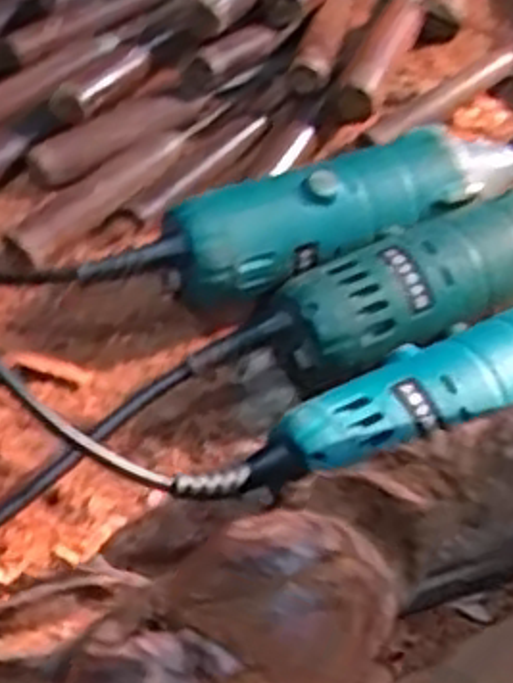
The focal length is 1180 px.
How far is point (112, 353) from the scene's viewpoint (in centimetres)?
54.1

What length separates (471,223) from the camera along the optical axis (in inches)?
21.44

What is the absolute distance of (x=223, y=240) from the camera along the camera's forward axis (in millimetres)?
527

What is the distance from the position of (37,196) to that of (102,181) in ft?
0.115

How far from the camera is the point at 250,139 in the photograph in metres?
0.644

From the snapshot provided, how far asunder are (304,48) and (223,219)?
16.6cm

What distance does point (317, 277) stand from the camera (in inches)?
20.10

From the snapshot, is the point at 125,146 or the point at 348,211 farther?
the point at 125,146

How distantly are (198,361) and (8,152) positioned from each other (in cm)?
18.1

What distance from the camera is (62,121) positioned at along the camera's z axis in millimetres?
612

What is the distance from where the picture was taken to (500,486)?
186 mm

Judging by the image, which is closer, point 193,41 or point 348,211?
point 348,211

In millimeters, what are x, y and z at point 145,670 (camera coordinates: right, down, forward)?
(-15, 43, 153)

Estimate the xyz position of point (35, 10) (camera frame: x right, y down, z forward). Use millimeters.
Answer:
(-124, -186, 677)

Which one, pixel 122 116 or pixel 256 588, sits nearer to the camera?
pixel 256 588

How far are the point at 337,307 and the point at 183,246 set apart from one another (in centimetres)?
7.4

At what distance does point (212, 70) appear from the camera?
2.068ft

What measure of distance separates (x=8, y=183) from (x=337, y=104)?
0.179 metres

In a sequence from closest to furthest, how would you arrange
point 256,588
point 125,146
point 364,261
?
point 256,588 < point 364,261 < point 125,146

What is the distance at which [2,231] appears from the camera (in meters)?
0.576

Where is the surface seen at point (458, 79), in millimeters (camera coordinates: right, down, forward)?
(116, -150, 681)

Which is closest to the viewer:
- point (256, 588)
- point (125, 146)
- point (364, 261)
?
point (256, 588)

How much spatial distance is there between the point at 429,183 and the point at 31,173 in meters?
0.201
